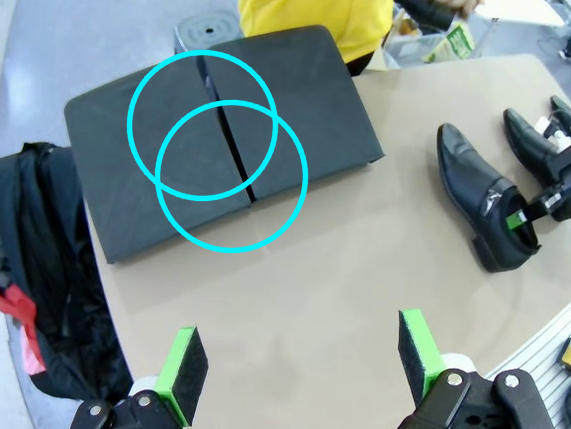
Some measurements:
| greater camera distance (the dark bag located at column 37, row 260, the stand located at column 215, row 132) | The dark bag. |
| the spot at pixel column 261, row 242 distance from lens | 534 millimeters. |
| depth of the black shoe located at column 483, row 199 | 508 millimeters. |
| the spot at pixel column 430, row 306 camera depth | 521 millimeters. |
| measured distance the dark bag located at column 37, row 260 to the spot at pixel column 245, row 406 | 640 millimeters. |
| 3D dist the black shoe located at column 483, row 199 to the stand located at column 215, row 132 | 420 millimeters. |
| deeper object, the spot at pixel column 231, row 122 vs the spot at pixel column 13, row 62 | The spot at pixel column 13, row 62. |
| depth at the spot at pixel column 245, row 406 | 446 millimeters. |
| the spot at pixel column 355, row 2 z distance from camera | 678 millimeters. |
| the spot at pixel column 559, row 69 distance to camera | 2262 millimeters. |
